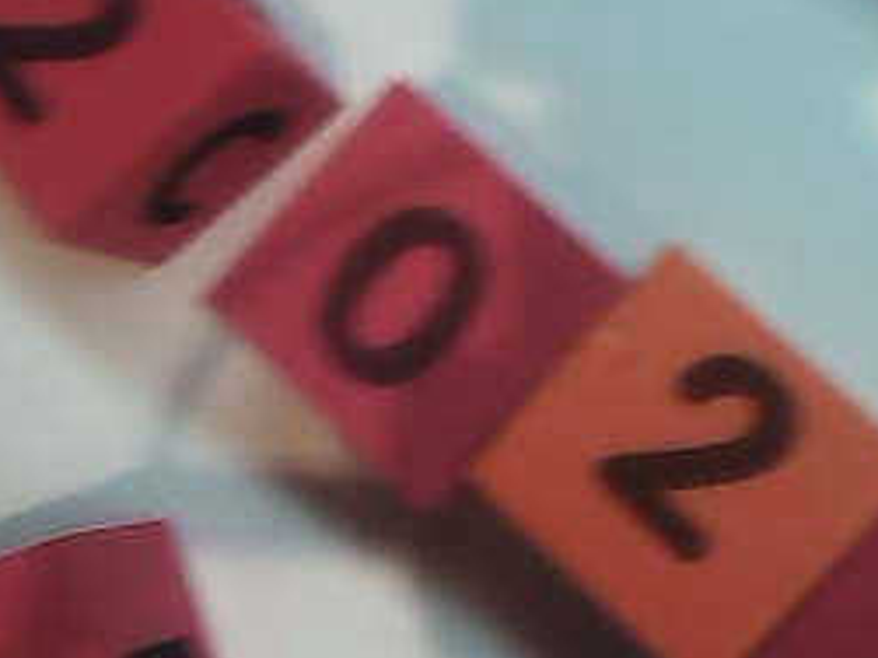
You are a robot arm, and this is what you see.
For my lab report, what is the width of the orange block seen at <690, 467>? Round it. Answer in a sentence.
The estimated width of the orange block seen at <690, 467> is 5 cm.
In three-dimensional space, how far apart are the red block seen at <124, 82> and the orange block seen at <690, 467>? Round it. Answer in a sentence.
distance from the red block seen at <124, 82> to the orange block seen at <690, 467> is roughly 11 cm
